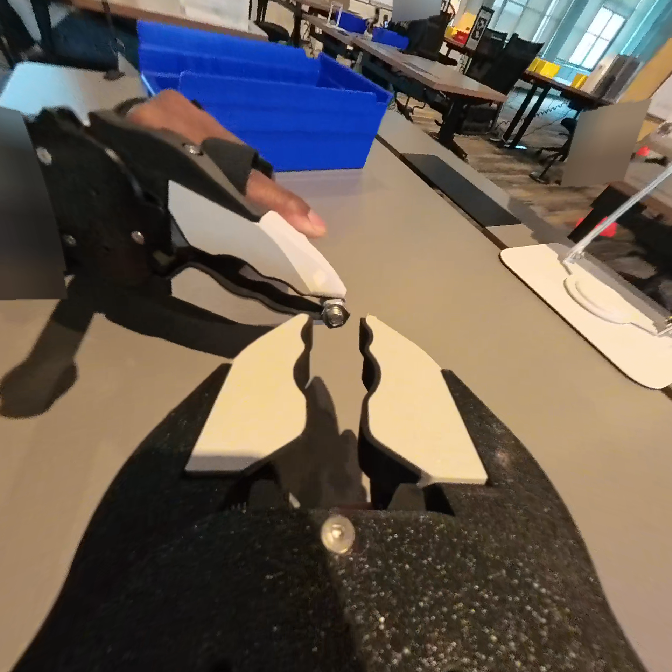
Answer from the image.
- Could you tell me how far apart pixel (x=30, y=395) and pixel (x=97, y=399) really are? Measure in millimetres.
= 35
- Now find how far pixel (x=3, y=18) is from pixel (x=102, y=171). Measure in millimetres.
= 2369
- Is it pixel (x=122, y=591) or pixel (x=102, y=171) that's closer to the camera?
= pixel (x=122, y=591)
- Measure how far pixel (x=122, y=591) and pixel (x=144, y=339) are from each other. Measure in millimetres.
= 200
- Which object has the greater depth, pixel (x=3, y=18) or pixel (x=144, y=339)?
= pixel (x=3, y=18)
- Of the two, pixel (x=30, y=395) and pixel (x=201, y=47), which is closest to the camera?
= pixel (x=30, y=395)
